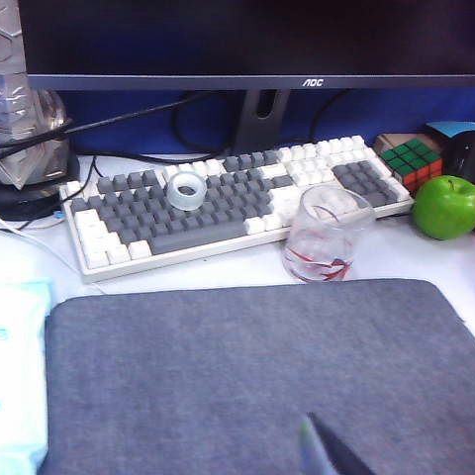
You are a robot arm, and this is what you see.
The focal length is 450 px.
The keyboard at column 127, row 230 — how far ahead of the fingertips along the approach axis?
About 37.8 cm.

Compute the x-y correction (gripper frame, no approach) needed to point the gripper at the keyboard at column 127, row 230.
It's 4.4 cm left and 15.5 cm down in the gripper's frame.

